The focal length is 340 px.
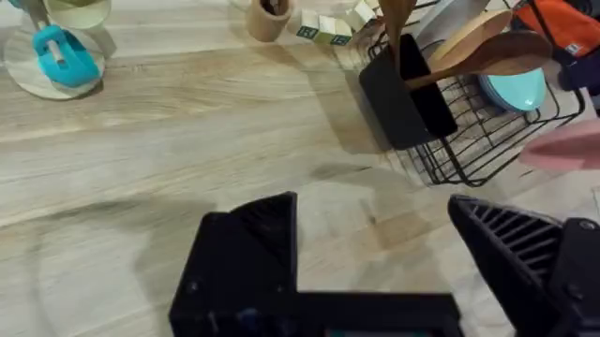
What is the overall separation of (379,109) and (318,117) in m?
0.097

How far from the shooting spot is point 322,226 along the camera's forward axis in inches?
20.27

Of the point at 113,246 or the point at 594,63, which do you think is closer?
the point at 113,246

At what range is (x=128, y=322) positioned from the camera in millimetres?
397

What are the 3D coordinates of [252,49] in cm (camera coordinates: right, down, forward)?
(-6.9, -19.0, 52.8)

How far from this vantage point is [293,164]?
1.695ft

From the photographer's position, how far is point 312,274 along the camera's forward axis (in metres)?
0.494

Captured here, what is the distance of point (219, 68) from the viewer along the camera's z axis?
0.502 metres

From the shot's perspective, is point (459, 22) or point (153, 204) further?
point (459, 22)

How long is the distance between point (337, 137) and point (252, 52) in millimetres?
187

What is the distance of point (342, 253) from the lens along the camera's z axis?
1.704 ft

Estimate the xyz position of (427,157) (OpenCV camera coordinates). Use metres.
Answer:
(0.235, -0.026, 0.617)

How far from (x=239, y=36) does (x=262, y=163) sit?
0.657 feet

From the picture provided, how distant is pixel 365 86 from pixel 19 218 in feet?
1.601

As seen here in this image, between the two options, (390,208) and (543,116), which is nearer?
(390,208)

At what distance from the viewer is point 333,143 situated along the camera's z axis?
551 mm

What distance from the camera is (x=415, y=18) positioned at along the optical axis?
677 mm
